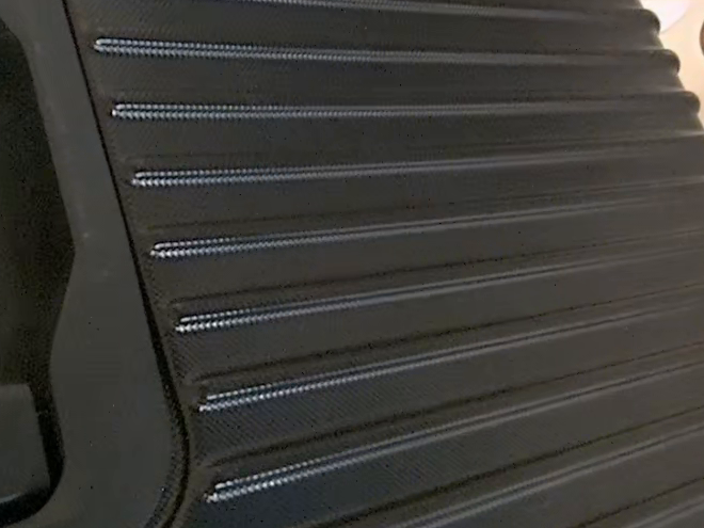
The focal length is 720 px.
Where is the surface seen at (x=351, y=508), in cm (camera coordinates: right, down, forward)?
(-0.1, 5.6, 17.4)

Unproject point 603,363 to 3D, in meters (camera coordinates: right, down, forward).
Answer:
(0.077, 0.031, 0.251)

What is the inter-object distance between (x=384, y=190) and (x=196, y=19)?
0.236ft

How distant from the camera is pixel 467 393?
211 mm

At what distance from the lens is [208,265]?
0.180 metres

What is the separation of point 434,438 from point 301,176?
0.078m

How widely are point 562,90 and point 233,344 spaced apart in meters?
0.182

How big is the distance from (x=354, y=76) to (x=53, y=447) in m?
0.147

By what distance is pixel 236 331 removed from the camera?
0.578 ft

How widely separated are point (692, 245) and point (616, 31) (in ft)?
0.303

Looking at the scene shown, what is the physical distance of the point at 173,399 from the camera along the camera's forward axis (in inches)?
6.29

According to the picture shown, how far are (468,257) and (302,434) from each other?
8.6cm

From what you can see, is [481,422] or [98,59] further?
[481,422]

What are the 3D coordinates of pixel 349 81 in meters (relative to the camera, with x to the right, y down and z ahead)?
(-0.003, -0.052, 0.238)

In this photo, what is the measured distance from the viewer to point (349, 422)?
184mm

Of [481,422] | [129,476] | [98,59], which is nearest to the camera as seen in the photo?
[129,476]

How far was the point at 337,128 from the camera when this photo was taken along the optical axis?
0.227 m

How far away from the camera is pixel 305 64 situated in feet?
0.755

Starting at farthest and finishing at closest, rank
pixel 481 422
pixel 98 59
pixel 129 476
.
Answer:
pixel 481 422
pixel 98 59
pixel 129 476

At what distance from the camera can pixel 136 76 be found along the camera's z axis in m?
0.193

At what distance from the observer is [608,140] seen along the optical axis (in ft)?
1.007
